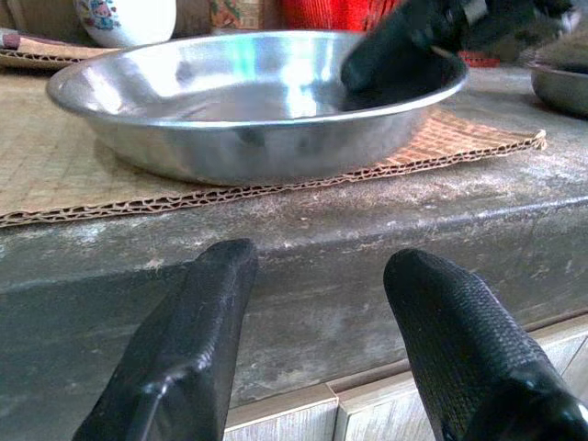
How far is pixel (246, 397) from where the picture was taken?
It's about 156 millimetres away.
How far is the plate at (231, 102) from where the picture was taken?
It's about 224 millimetres away.
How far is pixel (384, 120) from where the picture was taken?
It's about 132 millimetres away.
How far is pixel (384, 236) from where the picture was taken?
It's about 135 millimetres away.
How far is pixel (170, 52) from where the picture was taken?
It's about 216 millimetres away.
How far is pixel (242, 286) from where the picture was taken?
It's about 87 millimetres away.
